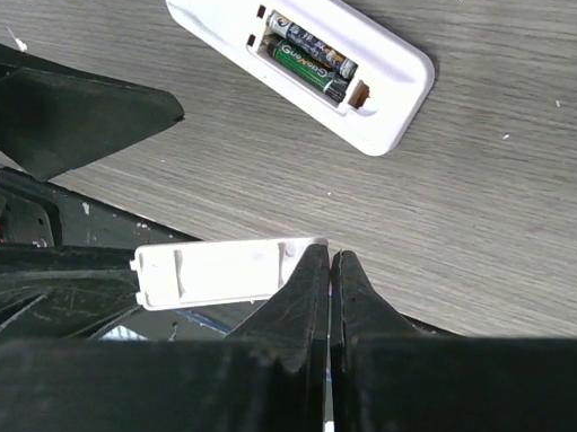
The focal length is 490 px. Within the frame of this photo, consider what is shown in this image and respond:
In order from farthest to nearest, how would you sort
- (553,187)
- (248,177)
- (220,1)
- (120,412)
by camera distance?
(248,177) → (220,1) → (553,187) → (120,412)

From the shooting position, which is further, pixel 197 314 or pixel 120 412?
pixel 197 314

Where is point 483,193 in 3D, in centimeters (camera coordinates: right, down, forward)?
(8.7, -1.0, 20.8)

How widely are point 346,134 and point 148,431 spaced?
7.54 inches

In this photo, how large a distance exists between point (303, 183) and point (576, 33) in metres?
0.144

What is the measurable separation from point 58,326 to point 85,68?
0.210 meters

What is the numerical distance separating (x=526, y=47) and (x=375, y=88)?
0.060 meters

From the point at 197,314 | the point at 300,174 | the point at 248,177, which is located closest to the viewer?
the point at 300,174

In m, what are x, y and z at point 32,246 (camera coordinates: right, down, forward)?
(-0.071, 0.008, 0.145)

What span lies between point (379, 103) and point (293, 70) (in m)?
0.044

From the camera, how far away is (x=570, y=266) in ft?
0.655

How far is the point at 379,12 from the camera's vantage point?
0.660ft

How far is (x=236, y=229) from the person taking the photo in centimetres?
30.0

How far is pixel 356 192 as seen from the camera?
0.799ft

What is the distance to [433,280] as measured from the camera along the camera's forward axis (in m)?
0.240

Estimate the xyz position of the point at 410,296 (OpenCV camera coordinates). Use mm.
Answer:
(64, 42, 251)

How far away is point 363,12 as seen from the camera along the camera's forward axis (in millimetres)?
205

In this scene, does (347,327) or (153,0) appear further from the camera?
(153,0)

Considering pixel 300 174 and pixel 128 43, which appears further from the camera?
pixel 128 43

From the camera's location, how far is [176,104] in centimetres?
21.4

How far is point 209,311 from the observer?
0.343 meters

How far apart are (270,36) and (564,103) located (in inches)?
4.90

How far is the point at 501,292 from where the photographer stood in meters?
0.222
